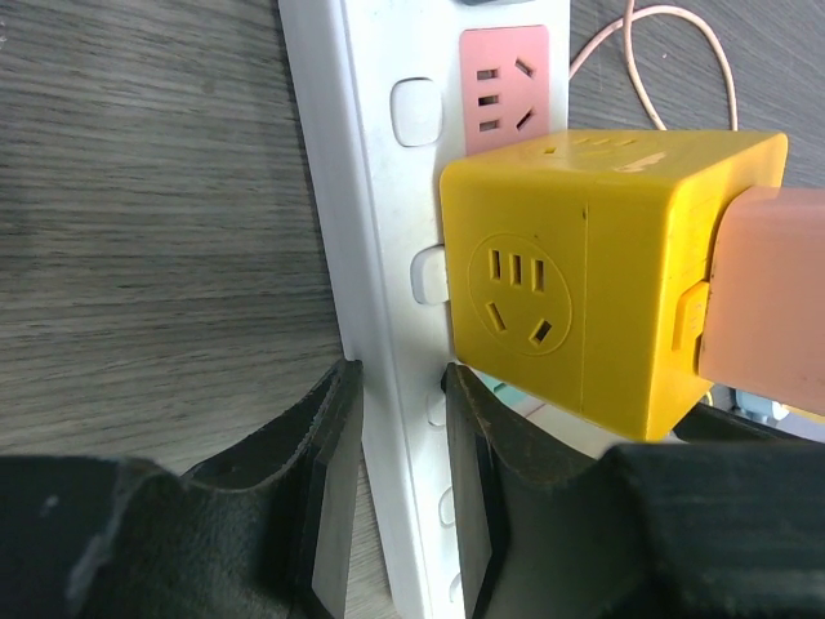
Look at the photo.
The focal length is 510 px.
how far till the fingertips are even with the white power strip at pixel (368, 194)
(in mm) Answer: 17
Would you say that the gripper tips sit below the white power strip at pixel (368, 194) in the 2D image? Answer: yes
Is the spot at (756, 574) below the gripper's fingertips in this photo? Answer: yes
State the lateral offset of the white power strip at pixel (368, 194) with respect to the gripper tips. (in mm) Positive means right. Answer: -7
